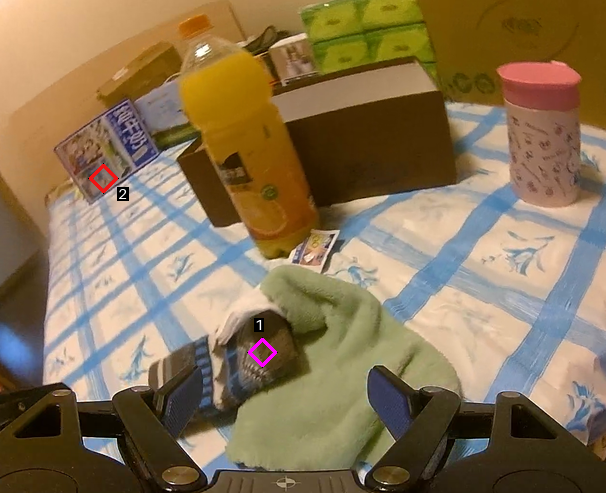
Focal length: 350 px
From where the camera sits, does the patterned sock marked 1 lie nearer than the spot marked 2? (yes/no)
Yes.
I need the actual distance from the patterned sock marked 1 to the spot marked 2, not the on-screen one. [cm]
96.6 centimeters
